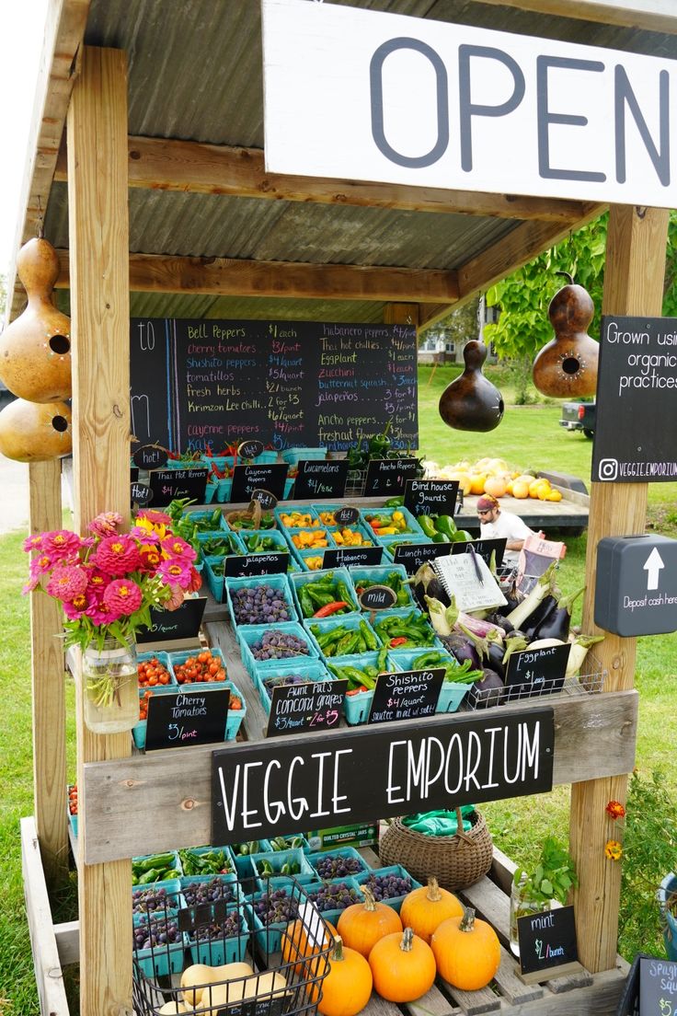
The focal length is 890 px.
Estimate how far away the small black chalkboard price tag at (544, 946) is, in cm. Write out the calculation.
Edge pixels: (538, 913), (538, 978)
True size ≈ 21.6 cm
Size in pixels = 978 − 913 = 65 px
Distance = focal length × true size / size in pixels = 890 × 21.6 / 65 = 295.8 cm
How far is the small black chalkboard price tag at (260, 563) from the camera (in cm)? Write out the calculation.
Edge pixels: (224, 568), (289, 562)
True size ≈ 25.3 cm
Size in pixels = √((289 − 224)² + (568 − 562)²) = 65 px
Distance = focal length × true size / size in pixels = 890 × 25.3 / 65 = 346.4 cm
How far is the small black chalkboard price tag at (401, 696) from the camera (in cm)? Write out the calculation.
Edge pixels: (368, 723), (444, 669)
True size ≈ 28.5 cm
Size in pixels = √((444 − 368)² + (723 − 669)²) = 93 px
Distance = focal length × true size / size in pixels = 890 × 28.5 / 93 = 272.7 cm
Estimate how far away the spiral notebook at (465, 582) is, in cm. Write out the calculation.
Edge pixels: (452, 554), (485, 611)
True size ≈ 24.7 cm
Size in pixels = √((485 − 452)² + (611 − 554)²) = 66 px
Distance = focal length × true size / size in pixels = 890 × 24.7 / 66 = 333.1 cm
